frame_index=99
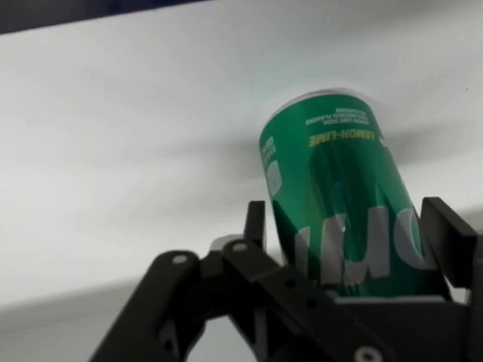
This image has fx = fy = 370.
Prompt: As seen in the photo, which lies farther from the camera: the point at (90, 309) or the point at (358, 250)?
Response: point at (90, 309)

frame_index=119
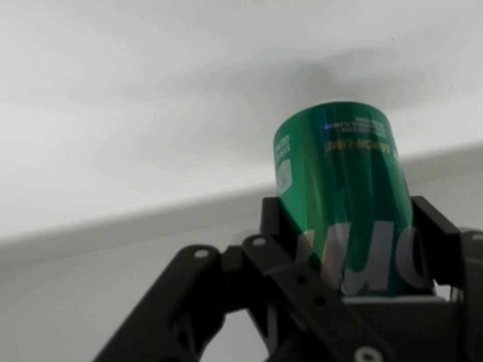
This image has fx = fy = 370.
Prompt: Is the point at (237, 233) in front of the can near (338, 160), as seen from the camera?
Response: no

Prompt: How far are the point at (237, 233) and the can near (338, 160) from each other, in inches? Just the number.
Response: 12.0

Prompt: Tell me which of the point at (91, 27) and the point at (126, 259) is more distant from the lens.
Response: point at (126, 259)

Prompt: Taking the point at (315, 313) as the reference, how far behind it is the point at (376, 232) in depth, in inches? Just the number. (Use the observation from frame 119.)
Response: 1.7

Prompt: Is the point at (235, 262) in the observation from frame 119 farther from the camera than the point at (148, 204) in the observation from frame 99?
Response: no

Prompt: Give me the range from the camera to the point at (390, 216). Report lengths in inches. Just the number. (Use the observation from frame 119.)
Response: 5.0

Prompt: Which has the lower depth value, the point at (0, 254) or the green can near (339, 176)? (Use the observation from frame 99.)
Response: green can near (339, 176)

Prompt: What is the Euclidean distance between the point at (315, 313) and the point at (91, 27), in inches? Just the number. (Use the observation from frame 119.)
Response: 6.6

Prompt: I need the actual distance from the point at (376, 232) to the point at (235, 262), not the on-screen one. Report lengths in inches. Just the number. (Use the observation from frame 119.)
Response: 1.9

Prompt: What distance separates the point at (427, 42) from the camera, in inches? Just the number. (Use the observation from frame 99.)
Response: 5.7

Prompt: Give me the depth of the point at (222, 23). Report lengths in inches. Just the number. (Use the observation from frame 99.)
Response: 5.0

